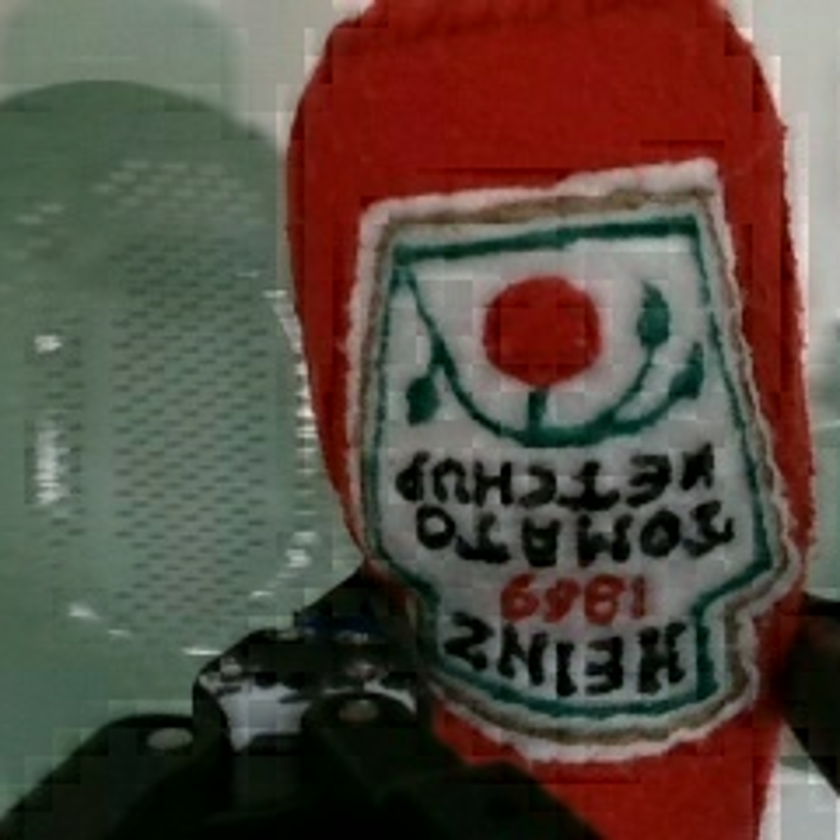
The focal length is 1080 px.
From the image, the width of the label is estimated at 47 millimeters.
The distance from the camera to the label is 121 millimeters.
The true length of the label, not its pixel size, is 67 millimeters.
